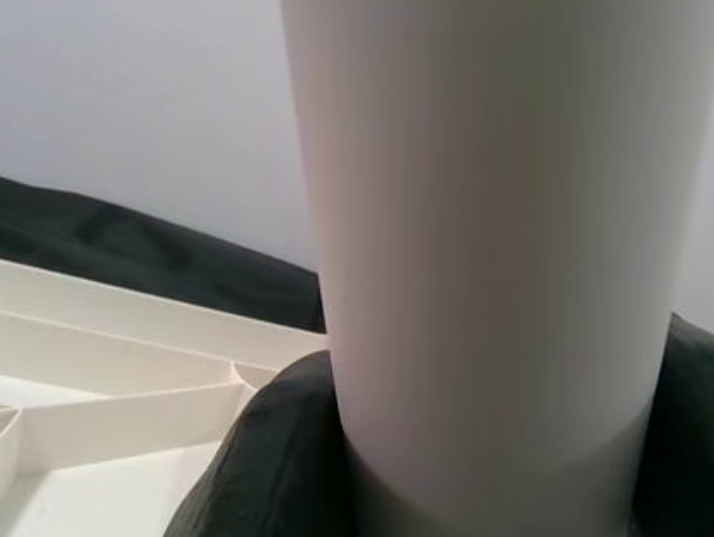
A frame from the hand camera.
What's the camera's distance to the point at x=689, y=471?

It's 62mm away.

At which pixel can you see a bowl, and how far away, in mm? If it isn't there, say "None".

None

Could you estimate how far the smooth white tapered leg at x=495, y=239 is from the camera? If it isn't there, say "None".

Around 55mm.

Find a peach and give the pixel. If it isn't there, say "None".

None

